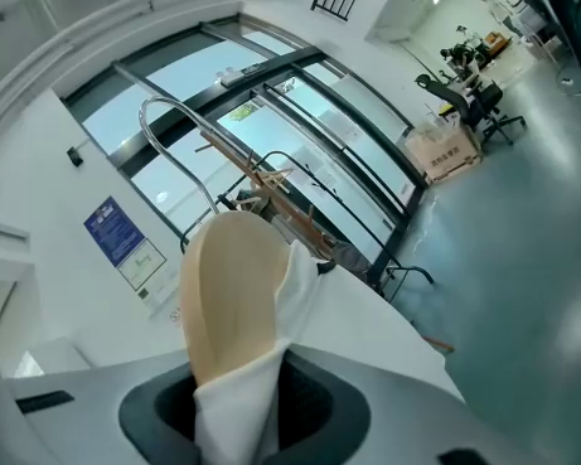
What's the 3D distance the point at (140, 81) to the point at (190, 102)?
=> ~0.88 m.
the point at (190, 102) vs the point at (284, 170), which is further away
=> The point at (190, 102).
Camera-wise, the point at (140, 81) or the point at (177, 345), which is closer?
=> The point at (177, 345).
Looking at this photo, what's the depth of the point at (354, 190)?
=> ~2.05 m.
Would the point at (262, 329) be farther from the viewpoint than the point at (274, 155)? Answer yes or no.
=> No.
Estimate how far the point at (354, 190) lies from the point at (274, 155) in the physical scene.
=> ~0.93 m.
